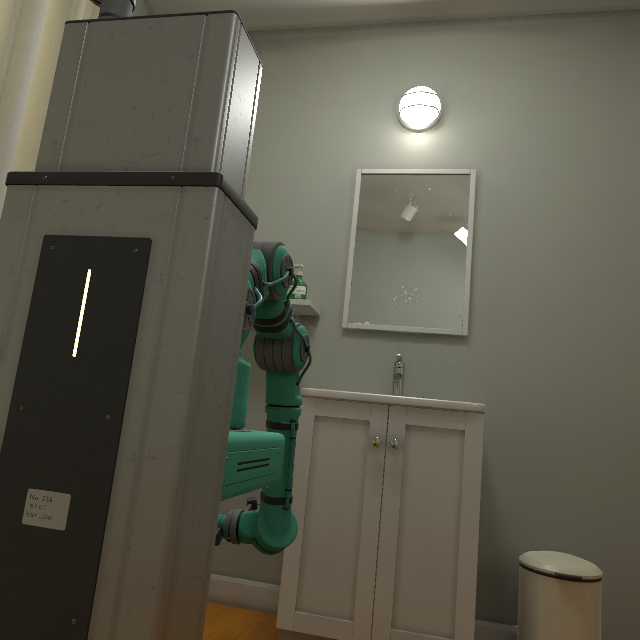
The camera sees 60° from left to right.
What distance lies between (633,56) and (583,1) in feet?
1.01

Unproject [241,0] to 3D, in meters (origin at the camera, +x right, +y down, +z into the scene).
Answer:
(-0.353, -1.435, 2.463)

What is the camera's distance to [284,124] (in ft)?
8.25

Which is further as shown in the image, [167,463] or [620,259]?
[620,259]

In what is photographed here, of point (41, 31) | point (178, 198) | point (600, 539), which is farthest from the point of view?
point (600, 539)

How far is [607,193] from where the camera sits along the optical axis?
216.3cm

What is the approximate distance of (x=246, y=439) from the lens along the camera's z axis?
0.71 m

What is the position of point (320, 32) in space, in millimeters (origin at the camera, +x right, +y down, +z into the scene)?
(2, -1349, 2572)

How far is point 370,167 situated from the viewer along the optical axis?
2387 mm

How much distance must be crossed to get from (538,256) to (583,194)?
1.014 feet

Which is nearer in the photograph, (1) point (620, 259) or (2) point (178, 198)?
(2) point (178, 198)

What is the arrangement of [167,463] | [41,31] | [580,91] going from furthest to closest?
1. [580,91]
2. [41,31]
3. [167,463]

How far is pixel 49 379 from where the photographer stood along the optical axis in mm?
535

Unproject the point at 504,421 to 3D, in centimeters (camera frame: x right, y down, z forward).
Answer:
(69.8, 38.4, 207.3)

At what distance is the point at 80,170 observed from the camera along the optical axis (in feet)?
1.96

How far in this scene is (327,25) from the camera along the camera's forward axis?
2.56m

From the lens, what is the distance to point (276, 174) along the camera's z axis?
8.111 feet

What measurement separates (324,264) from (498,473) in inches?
42.41

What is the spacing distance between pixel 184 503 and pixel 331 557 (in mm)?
1327

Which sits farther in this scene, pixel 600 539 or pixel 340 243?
pixel 340 243

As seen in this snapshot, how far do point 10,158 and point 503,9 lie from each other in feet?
6.72

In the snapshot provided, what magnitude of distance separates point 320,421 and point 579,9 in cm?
204.6

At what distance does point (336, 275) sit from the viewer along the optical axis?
232.1cm
